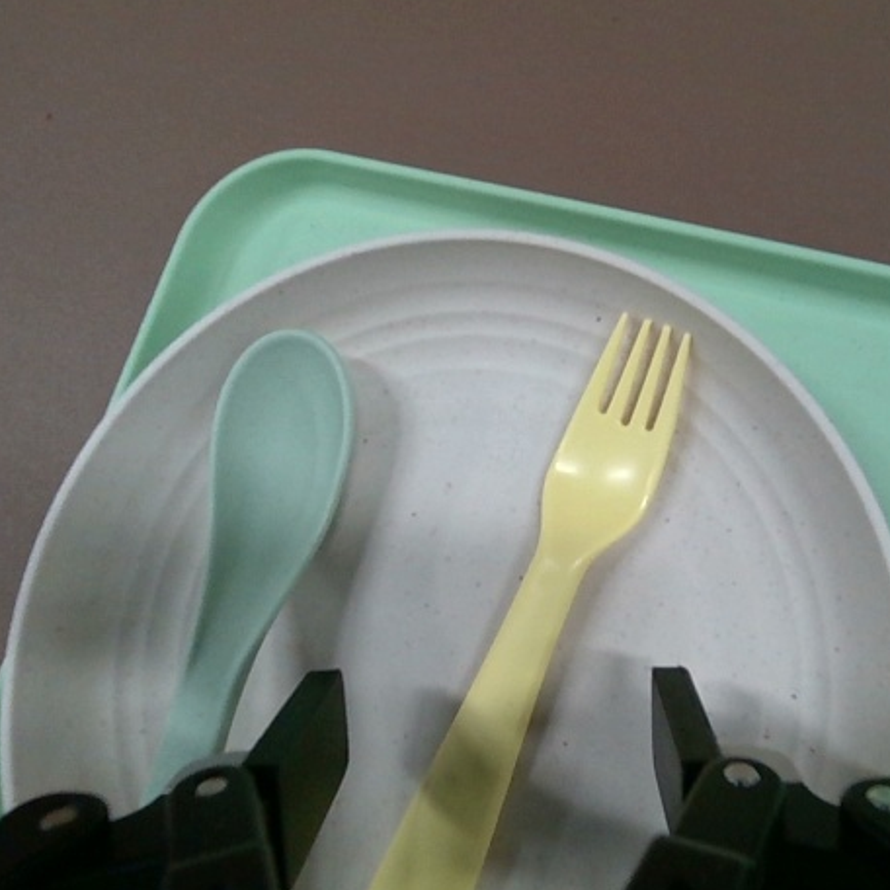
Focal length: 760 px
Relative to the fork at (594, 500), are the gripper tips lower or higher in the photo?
Lower.
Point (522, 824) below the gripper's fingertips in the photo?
Yes.
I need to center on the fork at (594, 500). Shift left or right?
Right.
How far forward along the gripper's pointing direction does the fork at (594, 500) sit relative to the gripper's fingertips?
Approx. 1.2 cm.
